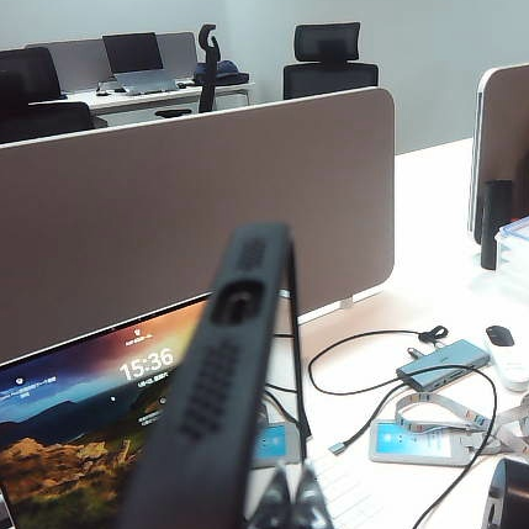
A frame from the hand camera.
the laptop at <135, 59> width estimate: 0.355 metres.
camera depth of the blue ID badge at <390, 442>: 0.637 metres.
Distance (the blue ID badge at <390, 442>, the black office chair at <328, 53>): 2.218 metres.
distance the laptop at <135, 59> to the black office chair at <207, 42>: 0.553 metres.
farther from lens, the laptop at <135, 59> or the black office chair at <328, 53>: The laptop.
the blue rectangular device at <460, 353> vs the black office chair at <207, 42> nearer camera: The blue rectangular device.
